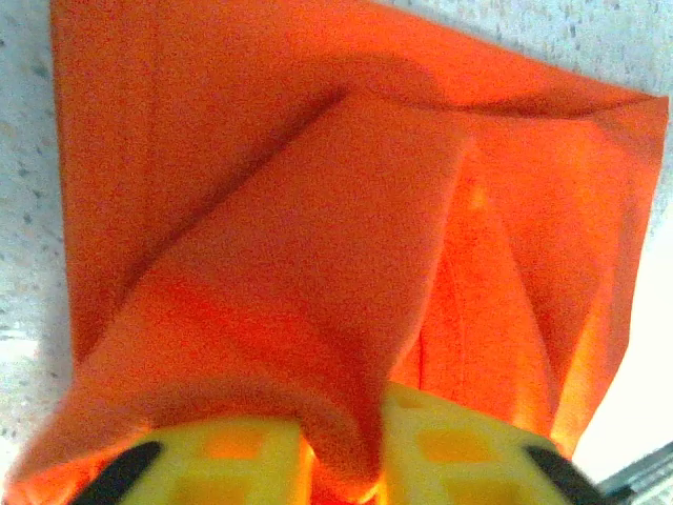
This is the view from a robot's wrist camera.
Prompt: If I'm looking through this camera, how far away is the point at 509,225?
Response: 17.6 cm

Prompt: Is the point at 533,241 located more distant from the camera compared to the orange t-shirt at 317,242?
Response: yes

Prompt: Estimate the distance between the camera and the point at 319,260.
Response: 9.9 cm

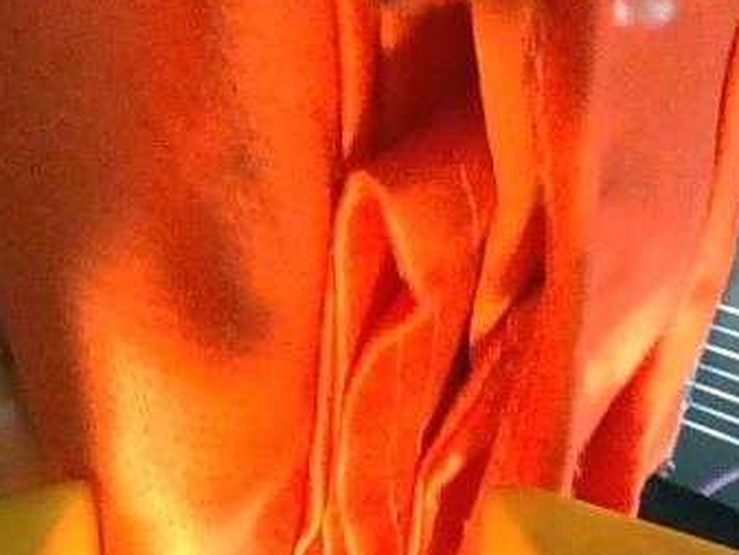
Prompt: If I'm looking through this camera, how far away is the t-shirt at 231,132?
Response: 8.1 cm

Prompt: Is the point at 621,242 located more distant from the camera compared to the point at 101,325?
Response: yes

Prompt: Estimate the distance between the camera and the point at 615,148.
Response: 9.4 cm

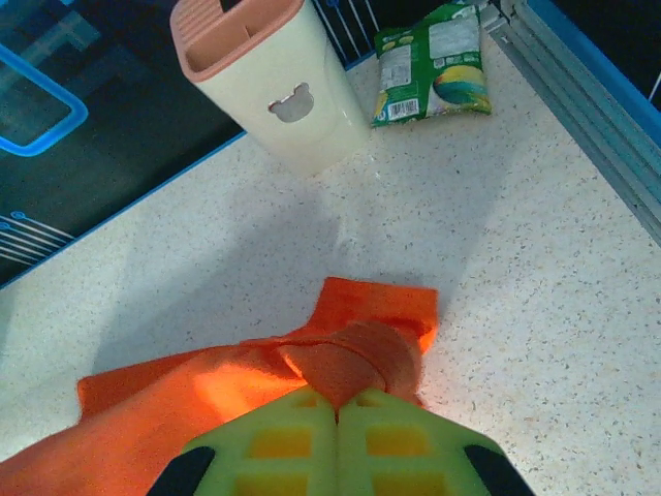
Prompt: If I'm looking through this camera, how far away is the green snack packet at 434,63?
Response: 47.0 cm

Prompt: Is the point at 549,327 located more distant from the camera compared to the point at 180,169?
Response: no

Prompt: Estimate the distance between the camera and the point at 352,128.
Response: 47.4 cm

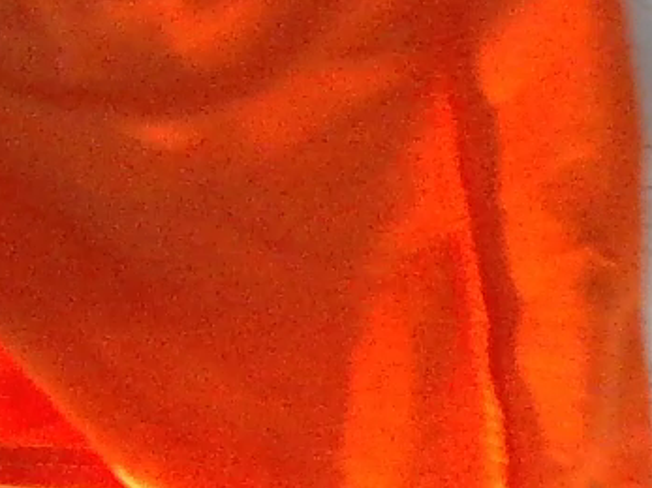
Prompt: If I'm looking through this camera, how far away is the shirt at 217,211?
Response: 24.0 cm

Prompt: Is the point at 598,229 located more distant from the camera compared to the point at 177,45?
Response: no

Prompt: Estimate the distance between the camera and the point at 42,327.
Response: 23.6 cm

